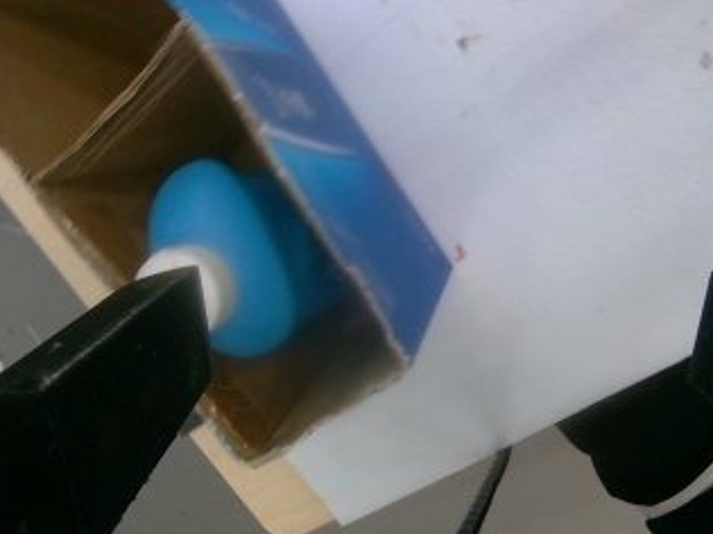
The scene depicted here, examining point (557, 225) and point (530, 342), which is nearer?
point (557, 225)

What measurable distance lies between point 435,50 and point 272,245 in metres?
0.192

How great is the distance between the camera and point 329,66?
13.04 inches

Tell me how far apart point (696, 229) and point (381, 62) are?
0.753 ft

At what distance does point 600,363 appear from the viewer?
330mm

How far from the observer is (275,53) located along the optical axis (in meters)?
0.254

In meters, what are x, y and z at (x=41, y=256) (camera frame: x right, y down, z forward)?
(-0.790, -0.026, 1.312)

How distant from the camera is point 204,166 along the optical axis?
206 millimetres

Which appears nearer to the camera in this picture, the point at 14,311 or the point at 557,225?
the point at 557,225

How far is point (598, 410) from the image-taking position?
43.4 centimetres

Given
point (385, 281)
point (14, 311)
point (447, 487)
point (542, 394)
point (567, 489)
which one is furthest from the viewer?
point (14, 311)

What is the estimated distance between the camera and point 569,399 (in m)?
0.343

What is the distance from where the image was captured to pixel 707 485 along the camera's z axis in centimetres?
40.9

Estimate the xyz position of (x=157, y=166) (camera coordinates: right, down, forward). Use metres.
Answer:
(-0.107, -0.054, 0.276)

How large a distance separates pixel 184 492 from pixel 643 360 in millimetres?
1329

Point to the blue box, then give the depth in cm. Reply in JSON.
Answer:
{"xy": [358, 209], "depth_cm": 23.2}

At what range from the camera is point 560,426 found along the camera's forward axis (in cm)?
48.2

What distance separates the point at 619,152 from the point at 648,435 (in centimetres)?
27.6
